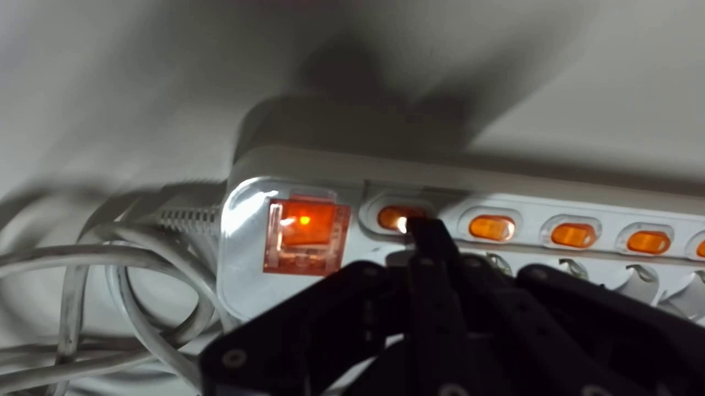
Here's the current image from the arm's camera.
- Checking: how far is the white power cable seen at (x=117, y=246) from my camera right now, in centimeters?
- About 17.2 cm.
